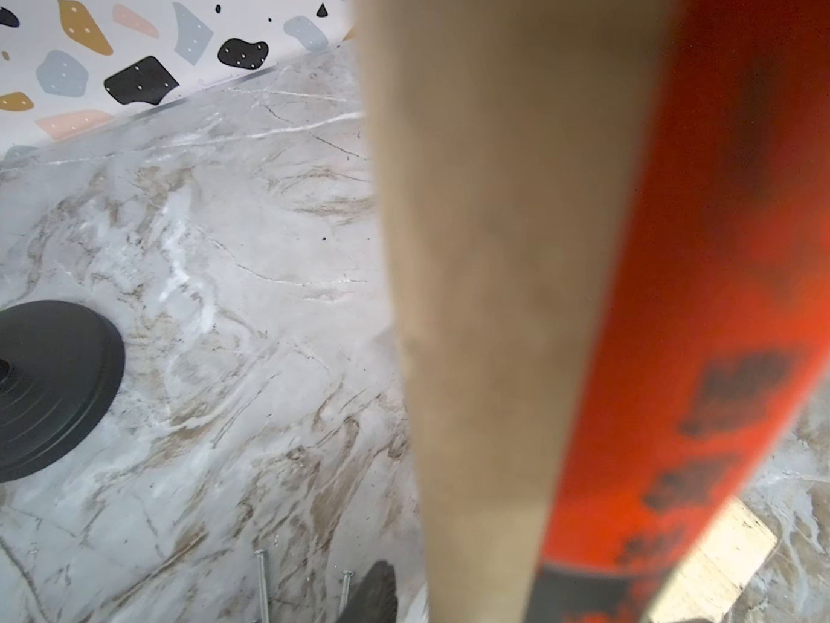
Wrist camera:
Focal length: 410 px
Q: The distance from the gripper fingertips to the black stand at (20, 385) is what (cm)? Round it. Format: JSON
A: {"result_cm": 32}
